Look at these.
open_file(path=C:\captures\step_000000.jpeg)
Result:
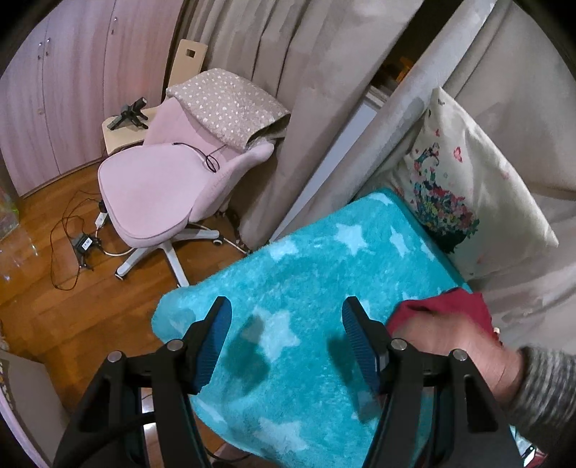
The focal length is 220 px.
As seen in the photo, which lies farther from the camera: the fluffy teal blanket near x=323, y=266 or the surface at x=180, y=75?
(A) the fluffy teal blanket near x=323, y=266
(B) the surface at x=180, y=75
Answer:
B
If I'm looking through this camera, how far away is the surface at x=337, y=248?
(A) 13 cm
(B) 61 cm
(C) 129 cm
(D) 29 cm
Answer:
D
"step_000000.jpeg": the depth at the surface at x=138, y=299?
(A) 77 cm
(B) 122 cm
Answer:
A
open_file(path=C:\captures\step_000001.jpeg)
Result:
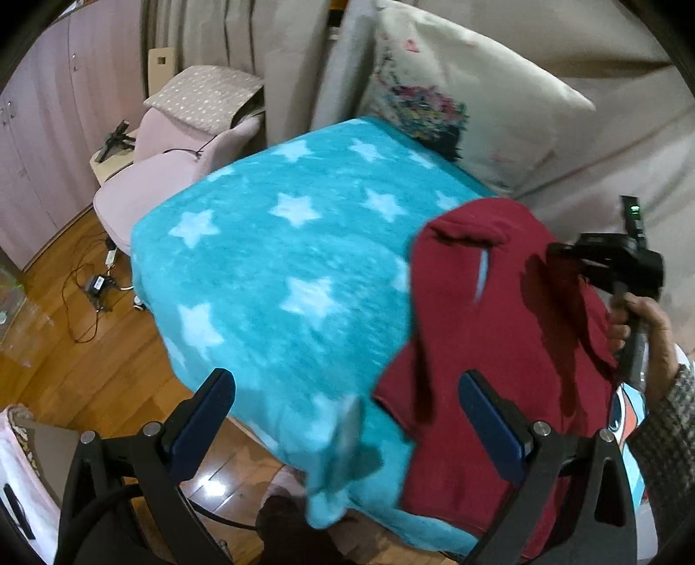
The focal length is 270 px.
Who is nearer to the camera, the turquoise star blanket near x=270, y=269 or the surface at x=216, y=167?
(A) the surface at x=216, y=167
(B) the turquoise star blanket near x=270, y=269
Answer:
B
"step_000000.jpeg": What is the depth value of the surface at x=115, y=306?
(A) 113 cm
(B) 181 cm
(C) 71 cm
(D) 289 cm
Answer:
C
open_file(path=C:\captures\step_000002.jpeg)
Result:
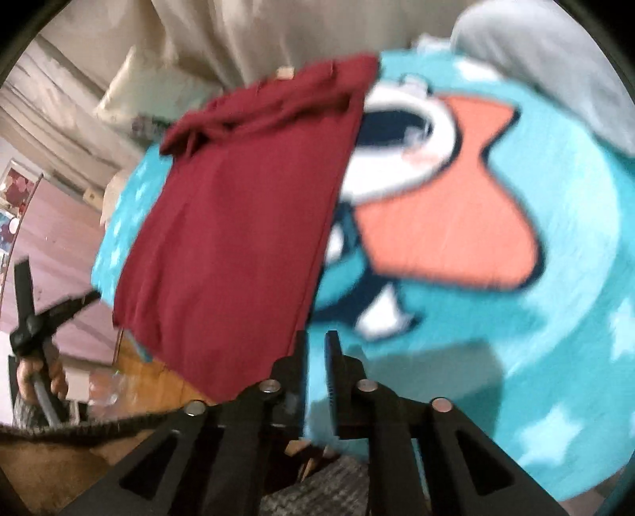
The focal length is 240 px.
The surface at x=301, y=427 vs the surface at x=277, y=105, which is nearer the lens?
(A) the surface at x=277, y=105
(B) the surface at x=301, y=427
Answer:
B
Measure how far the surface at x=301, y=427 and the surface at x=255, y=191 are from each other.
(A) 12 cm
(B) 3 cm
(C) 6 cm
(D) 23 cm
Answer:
D
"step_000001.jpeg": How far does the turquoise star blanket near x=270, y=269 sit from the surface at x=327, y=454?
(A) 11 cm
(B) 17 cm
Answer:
B
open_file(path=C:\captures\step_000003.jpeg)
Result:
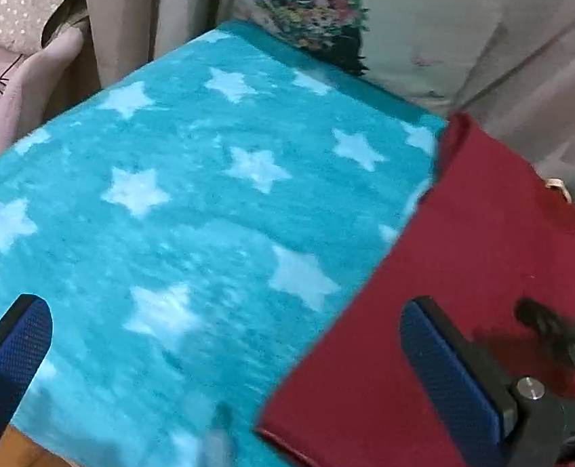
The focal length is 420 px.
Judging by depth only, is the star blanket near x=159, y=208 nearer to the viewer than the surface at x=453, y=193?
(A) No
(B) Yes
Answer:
B
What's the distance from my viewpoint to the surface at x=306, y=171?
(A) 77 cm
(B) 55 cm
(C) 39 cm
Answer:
C
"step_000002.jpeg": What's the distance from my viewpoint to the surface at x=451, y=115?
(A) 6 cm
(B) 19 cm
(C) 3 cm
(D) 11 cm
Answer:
B
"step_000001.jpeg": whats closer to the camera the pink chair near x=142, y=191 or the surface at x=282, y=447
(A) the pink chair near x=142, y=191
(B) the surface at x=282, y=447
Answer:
B
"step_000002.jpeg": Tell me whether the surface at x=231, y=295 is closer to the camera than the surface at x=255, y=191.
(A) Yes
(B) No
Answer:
A
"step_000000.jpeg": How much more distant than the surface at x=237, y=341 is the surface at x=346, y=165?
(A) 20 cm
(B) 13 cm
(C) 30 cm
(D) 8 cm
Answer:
C
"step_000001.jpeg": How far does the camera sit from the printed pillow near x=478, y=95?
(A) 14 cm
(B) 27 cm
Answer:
B
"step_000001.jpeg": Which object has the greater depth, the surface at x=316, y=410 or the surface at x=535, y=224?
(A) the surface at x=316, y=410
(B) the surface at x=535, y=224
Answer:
B
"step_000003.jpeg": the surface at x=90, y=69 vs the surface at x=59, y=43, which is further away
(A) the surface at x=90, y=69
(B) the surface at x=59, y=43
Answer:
A
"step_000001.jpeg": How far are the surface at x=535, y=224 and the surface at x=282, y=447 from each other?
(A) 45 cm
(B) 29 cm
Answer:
A
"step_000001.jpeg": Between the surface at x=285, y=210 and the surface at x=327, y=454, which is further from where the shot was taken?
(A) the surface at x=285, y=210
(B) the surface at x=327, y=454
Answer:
A
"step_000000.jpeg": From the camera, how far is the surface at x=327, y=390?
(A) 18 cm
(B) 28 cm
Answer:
A
